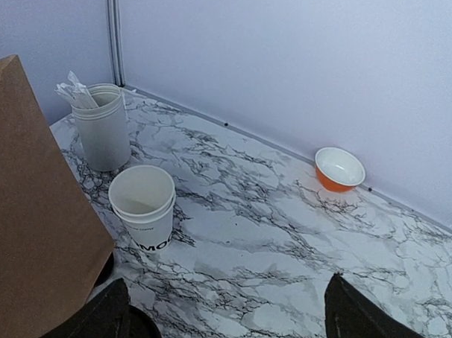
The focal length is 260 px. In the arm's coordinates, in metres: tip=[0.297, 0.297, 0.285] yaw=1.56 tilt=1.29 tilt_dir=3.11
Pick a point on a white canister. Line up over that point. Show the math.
White canister: at (101, 126)
Going straight down, the gripper lands: below the image
Gap right in the image ≈ -0.219 m
Gap up in the image ≈ 0.341 m
Image right, in the arm's axes = (cos(yaw), sin(yaw)) = (cos(1.56), sin(1.56)) = (0.011, 1.000)
Image up, in the arm's axes = (-sin(yaw), cos(yaw)) = (-1.000, 0.011)
Move = gap right × image right + gap up × image up = -0.219 × (0.011, 1.000) + 0.341 × (-1.000, 0.011) = (-0.343, -0.215) m
Goal = tip + move = (0.297, 0.297) + (-0.343, -0.215) = (-0.046, 0.082) m
Length of the move = √((-0.343)² + (-0.215)²) = 0.405 m
Lined up to begin with (within 0.02 m)? 0.405 ≥ 0.02, so no
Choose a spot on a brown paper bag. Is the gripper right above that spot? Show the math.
Brown paper bag: at (53, 246)
Going straight down, the gripper lands: below the image
Gap right in the image ≈ -0.166 m
Gap up in the image ≈ 0.069 m
Image right, in the arm's axes = (cos(yaw), sin(yaw)) = (cos(1.56), sin(1.56)) = (0.011, 1.000)
Image up, in the arm's axes = (-sin(yaw), cos(yaw)) = (-1.000, 0.011)
Move = gap right × image right + gap up × image up = -0.166 × (0.011, 1.000) + 0.069 × (-1.000, 0.011) = (-0.071, -0.165) m
Goal = tip + move = (0.297, 0.297) + (-0.071, -0.165) = (0.226, 0.132) m
Length of the move = √((-0.071)² + (-0.165)²) = 0.180 m
Lined up (within 0.02 m)? 0.180 ≥ 0.02, so no
